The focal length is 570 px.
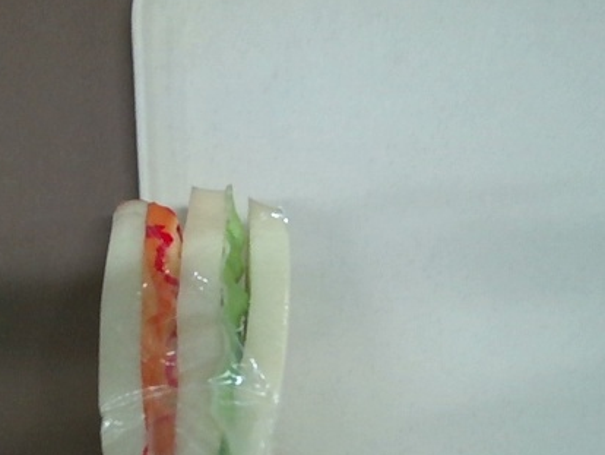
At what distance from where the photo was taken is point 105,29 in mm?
205

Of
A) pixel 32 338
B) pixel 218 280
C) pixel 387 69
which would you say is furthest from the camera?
pixel 387 69

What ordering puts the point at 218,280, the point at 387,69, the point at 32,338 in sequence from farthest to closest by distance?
the point at 387,69
the point at 32,338
the point at 218,280

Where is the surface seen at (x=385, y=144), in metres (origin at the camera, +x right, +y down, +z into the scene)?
(0.031, -0.032, 0.221)

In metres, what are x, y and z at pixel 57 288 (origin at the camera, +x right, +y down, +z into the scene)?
(-0.089, 0.022, 0.200)

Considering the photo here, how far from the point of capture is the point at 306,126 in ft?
0.707

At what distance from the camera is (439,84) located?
225 millimetres

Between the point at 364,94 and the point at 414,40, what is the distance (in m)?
0.029

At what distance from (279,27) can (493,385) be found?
0.162 m

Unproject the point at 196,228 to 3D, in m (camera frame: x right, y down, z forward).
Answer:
(-0.026, 0.000, 0.138)

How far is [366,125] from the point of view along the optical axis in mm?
219

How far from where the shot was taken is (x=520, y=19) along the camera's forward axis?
23.1cm

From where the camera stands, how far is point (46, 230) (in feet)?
0.654

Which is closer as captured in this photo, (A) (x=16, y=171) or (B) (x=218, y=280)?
(B) (x=218, y=280)

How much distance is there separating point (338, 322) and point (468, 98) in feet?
0.330

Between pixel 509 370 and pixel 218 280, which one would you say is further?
pixel 509 370

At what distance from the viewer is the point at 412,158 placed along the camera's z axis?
0.729 ft

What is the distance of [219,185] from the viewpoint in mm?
209

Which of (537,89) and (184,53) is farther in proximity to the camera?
(537,89)

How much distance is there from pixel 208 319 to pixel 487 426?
15.1cm

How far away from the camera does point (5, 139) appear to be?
0.649ft

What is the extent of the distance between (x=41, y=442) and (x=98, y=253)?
7.2 cm
